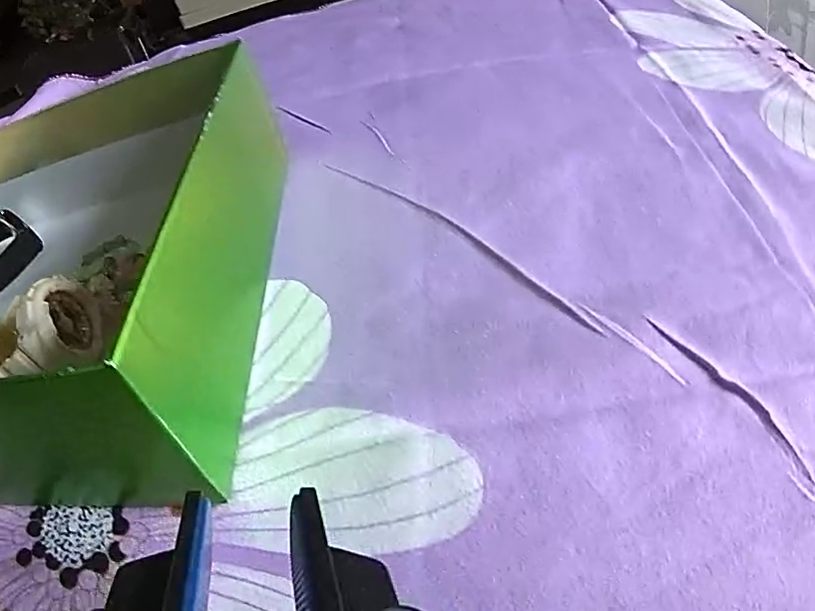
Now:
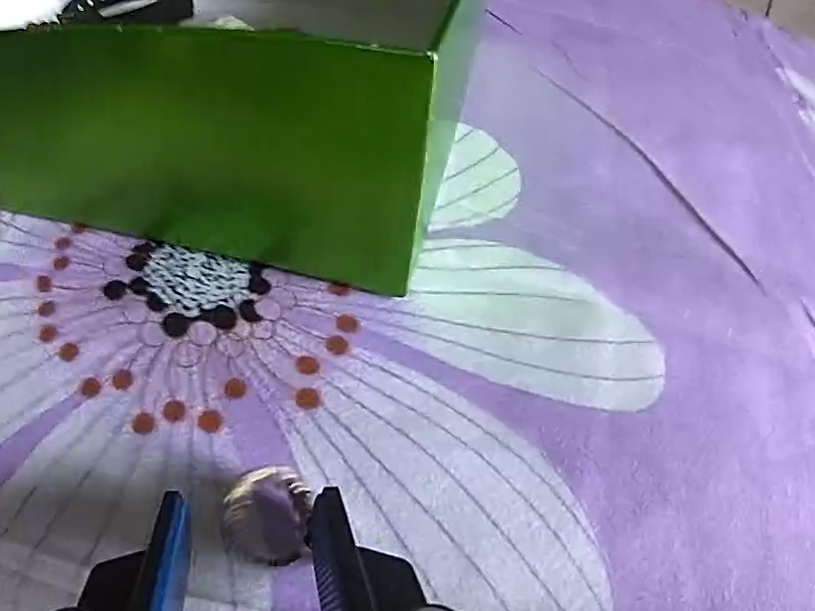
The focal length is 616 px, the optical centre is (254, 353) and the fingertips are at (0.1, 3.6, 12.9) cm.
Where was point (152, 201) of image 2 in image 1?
[35, 469]
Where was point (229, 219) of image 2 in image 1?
[91, 471]
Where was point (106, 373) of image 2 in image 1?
out of view
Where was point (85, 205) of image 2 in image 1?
out of view
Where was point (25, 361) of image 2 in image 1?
out of view
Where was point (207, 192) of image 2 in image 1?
[70, 452]
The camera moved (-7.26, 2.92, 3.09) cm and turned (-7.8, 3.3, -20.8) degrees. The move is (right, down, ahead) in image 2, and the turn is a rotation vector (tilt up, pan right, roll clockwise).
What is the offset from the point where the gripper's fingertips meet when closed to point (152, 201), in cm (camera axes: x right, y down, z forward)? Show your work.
In image 1: (35, 469)
Lens distortion: too large to triangulate
Depth ≈ 17.5 cm
Right of the camera = (x − centre x) × depth ÷ focal length = (152 − 254) × 17.5 ÷ 616 = -2.9 cm
Down from the camera = (y − centre y) × depth ÷ focal length = (201 − 353) × 17.5 ÷ 616 = -4.3 cm
Offset = (right, down, depth) − fingertips = (-2.9, -4.3, 17.5) − (0.1, 3.6, 12.9) = (-3.0, -7.9, 4.6) cm
If I closed now, would that point be between the fingertips? no
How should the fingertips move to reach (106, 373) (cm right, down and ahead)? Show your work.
In image 1: out of view, so can't triangulate
Depth ≈ 16.2 cm
Right of the camera = (x − centre x) × depth ÷ focal length = (106 − 254) × 16.2 ÷ 616 = -3.9 cm
Down from the camera = (y − centre y) × depth ÷ focal length = (373 − 353) × 16.2 ÷ 616 = 0.5 cm
Offset = (right, down, depth) − fingertips = (-3.9, 0.5, 16.2) − (0.1, 3.6, 12.9) = (-4.0, -3.1, 3.3) cm
If I closed now, would that point be between the fingertips? no
